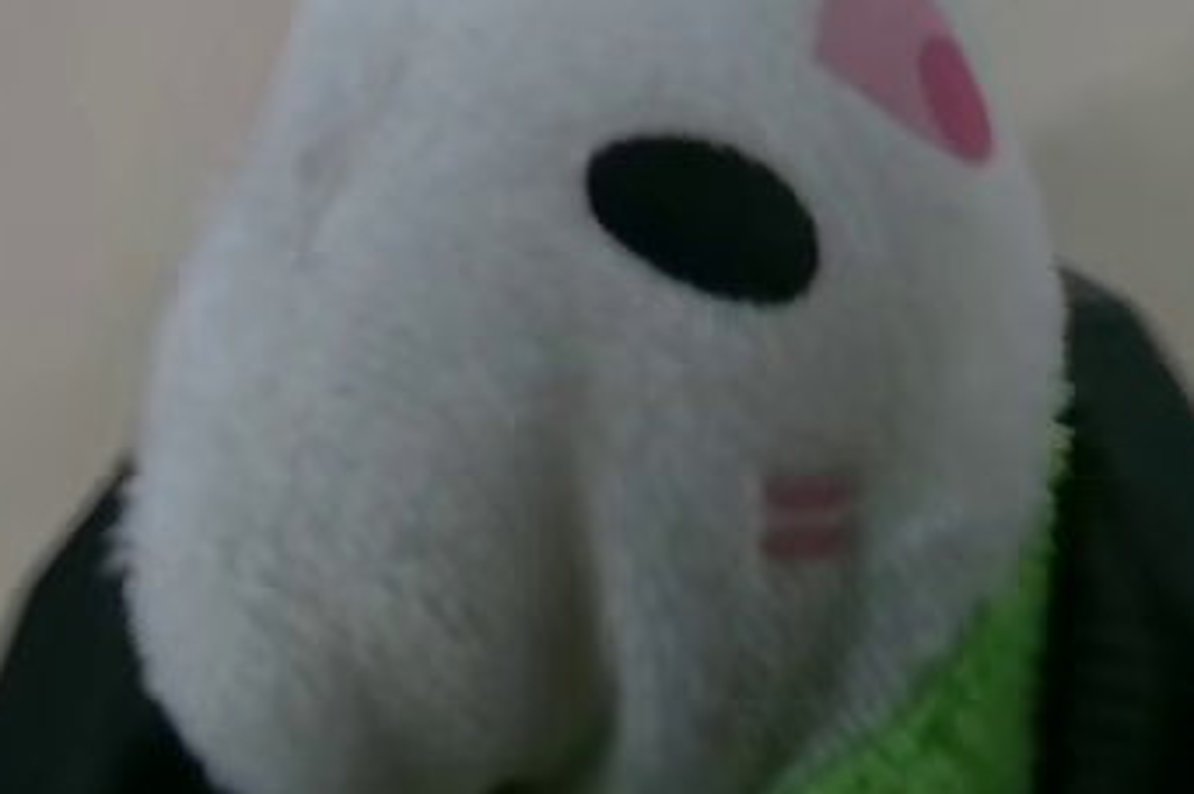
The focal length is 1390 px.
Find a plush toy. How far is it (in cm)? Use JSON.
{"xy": [607, 372], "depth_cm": 5.8}
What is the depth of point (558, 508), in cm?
5.8
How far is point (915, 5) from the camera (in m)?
0.070
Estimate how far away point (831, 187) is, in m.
0.062
